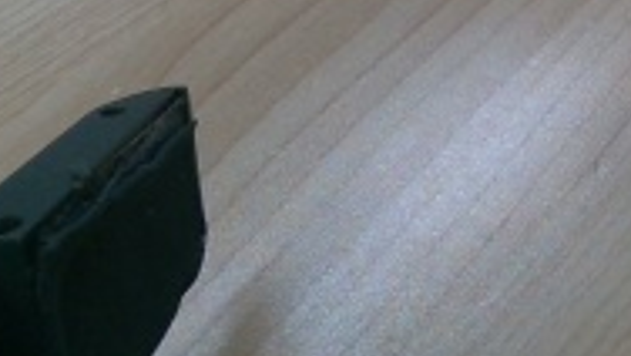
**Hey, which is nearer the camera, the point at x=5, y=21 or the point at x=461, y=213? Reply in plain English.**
Going with the point at x=461, y=213.

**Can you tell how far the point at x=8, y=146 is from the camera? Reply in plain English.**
5.7 in or so.

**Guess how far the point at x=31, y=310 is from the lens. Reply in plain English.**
Approximately 2.9 in.

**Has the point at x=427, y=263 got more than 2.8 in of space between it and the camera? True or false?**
true

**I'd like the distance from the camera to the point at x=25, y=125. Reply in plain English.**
The point at x=25, y=125 sits about 5.8 in away.

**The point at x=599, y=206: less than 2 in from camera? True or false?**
false

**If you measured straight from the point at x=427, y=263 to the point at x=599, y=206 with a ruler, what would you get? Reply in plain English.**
About 1.3 in.

